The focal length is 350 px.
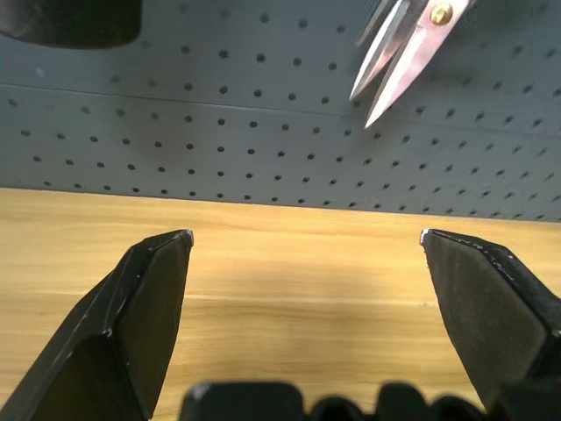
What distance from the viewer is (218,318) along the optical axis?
21.3 cm

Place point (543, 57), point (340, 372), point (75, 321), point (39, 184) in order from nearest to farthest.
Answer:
point (75, 321) → point (340, 372) → point (543, 57) → point (39, 184)

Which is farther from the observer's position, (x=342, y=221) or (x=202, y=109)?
(x=342, y=221)

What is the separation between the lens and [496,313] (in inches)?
2.79

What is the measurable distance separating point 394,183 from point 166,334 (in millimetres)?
254

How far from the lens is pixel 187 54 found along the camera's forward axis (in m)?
0.221

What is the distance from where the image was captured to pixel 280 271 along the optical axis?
248 mm

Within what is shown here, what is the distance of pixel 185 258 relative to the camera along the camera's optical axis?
10.0cm

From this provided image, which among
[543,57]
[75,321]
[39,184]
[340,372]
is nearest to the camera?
[75,321]

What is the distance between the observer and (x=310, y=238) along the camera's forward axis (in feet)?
0.922

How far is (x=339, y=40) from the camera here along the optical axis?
216 mm

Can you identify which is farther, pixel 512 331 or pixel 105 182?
pixel 105 182

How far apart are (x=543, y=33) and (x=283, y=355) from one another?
0.858 feet

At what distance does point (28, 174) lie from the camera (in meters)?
0.277

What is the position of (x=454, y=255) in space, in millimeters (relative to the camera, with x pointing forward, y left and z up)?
(87, -44, -11)

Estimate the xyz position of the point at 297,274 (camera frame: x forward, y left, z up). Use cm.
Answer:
(24.8, -1.3, -4.5)

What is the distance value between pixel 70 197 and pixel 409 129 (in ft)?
0.918

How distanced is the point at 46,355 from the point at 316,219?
0.828 feet

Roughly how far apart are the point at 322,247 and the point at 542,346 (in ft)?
0.705

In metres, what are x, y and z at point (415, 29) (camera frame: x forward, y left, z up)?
(0.162, -0.065, 0.087)

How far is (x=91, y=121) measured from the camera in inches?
9.82

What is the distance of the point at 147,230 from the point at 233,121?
0.108 m
